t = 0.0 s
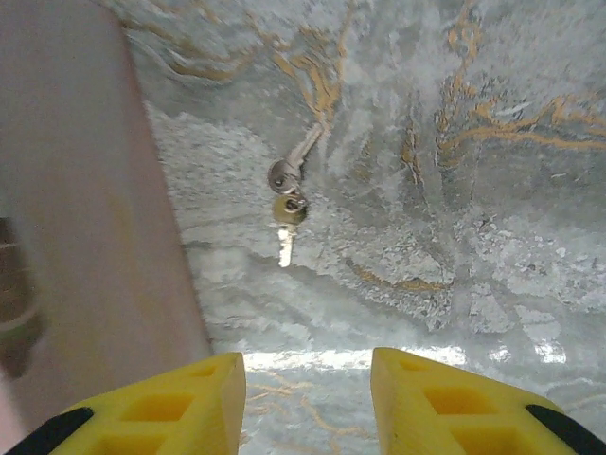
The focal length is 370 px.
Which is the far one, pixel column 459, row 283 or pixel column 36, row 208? Pixel column 459, row 283
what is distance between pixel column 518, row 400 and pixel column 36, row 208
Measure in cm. 12.4 cm
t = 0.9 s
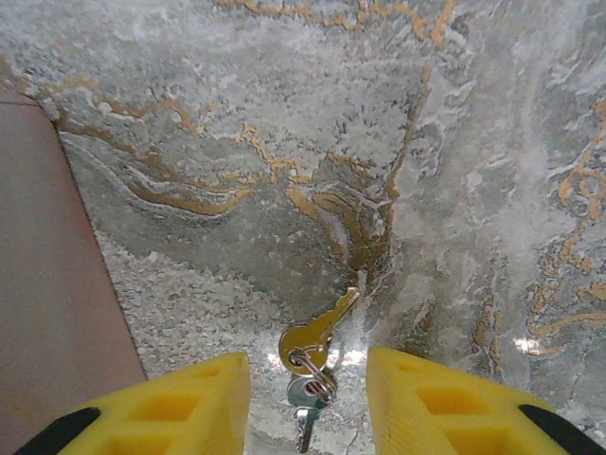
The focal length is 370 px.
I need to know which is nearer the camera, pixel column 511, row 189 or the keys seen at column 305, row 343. Pixel column 511, row 189
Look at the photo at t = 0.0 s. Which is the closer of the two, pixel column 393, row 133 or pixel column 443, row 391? Pixel column 443, row 391
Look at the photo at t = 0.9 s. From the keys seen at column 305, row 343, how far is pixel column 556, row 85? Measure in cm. 8.5 cm
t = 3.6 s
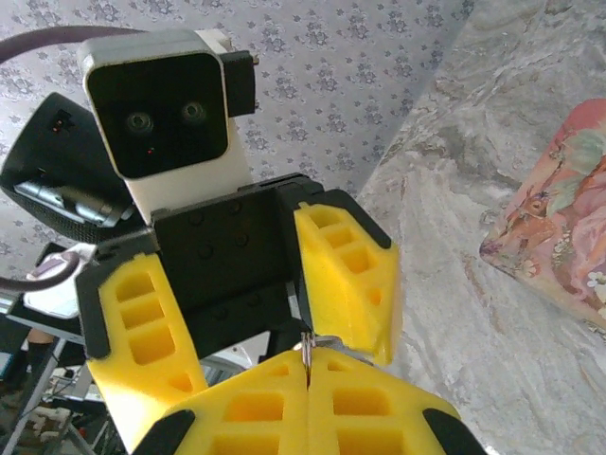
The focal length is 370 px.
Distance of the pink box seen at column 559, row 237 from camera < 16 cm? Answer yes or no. No
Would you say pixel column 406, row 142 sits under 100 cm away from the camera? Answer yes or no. Yes
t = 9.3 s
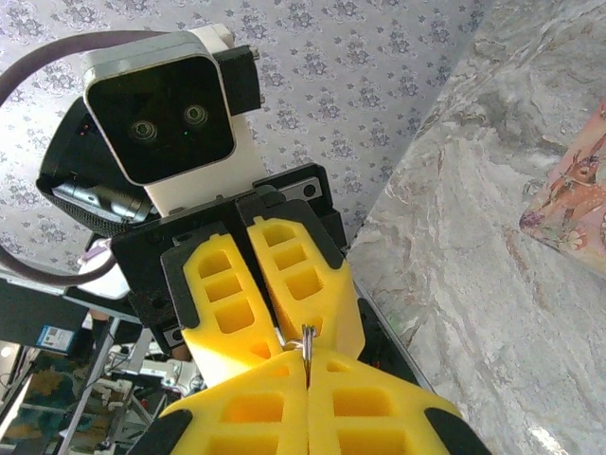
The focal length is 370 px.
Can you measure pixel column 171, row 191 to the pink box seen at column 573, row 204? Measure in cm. 32.1 cm
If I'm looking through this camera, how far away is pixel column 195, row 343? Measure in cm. 10.5 cm
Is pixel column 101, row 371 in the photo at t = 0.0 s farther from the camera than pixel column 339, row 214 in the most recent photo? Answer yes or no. No
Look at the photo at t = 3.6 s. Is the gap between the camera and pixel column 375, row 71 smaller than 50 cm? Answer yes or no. No
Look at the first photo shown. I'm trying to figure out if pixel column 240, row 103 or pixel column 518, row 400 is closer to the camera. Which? Pixel column 518, row 400
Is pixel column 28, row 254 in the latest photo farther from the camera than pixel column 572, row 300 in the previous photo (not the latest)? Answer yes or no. Yes
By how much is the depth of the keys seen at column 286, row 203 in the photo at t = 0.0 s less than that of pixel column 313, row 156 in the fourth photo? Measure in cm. 63.1 cm
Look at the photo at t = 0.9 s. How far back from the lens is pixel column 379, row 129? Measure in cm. 8.4 cm
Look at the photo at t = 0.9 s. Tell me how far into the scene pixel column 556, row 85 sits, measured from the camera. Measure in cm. 7.5 cm
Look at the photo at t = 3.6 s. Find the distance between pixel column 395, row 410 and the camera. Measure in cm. 6.4 cm
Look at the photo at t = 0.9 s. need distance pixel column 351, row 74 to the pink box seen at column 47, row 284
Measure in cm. 9.0 cm
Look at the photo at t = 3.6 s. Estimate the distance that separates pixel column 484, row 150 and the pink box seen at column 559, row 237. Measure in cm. 25.9 cm
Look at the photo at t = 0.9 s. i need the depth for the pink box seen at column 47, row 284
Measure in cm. 9.2 cm
